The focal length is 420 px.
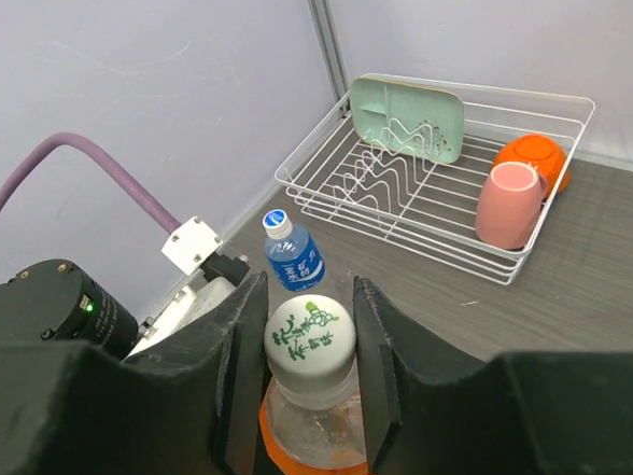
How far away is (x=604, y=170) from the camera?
65.8 centimetres

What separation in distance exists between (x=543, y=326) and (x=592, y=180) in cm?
27.6

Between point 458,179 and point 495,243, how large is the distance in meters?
0.164

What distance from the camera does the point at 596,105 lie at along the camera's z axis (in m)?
0.646

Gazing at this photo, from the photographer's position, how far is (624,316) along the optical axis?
51.8cm

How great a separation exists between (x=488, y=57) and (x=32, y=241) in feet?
2.520

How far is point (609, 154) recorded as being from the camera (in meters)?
0.682

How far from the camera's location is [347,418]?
0.147 m

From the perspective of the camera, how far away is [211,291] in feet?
0.546

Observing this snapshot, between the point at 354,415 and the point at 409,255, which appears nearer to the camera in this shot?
the point at 354,415

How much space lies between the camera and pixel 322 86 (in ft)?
3.066

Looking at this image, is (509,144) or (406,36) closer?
(509,144)

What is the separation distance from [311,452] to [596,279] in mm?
553

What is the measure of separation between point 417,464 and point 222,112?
2.518ft

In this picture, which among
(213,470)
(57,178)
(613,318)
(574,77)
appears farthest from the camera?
(574,77)

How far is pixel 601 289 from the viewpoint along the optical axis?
1.793 feet

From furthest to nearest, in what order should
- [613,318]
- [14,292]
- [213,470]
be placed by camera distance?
[613,318] → [14,292] → [213,470]

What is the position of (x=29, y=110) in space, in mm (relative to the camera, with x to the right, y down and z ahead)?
(-370, -164, 541)

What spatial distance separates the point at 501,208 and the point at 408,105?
0.271 meters

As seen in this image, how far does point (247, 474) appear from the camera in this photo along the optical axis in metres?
0.106

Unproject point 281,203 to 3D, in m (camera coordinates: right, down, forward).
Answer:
(-0.067, -0.066, 0.816)

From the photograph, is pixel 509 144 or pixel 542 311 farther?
pixel 509 144

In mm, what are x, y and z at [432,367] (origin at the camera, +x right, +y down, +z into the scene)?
(20, 23, 73)
